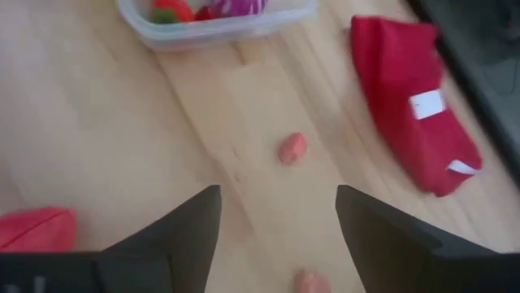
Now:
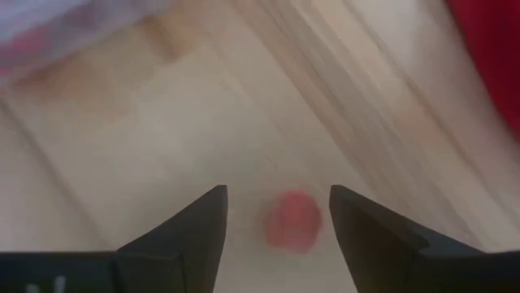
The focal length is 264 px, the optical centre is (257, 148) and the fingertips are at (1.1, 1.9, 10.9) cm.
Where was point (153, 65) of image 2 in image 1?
[235, 64]
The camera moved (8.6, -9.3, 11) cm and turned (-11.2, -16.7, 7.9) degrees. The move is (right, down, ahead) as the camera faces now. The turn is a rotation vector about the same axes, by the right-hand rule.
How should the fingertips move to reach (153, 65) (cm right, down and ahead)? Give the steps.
Same point in image 1: (235, 64)
Lens distortion: small
Without the rotation = (235, 64) rotated by (11.2, 16.7, -7.9) degrees = (298, 0)
Parallax in x = 298 - 153 = 145 px
Pixels from centre = 298 - 257 = 41 px
Depth = (focal length × move right - pixels from centre × move ahead) / parallax = (264 × 8.6 - 41 × 11) / 145 = (2270.4 - 451) / 145 = 1819.4 / 145 = 12.5 cm
Right of the camera = (x - centre x) × depth / focal length = (153 - 257) × 12.5 / 264 = -4.9 cm
Down from the camera = (y - centre y) × depth / focal length = (65 - 148) × 12.5 / 264 = -3.9 cm
From the fingertips = (right, down, depth) - fingertips = (-4.9, -3.9, 12.5) - (1.1, 1.9, 10.9) = (-6.0, -5.8, 1.6) cm
Would the fingertips close on that exact spot? no
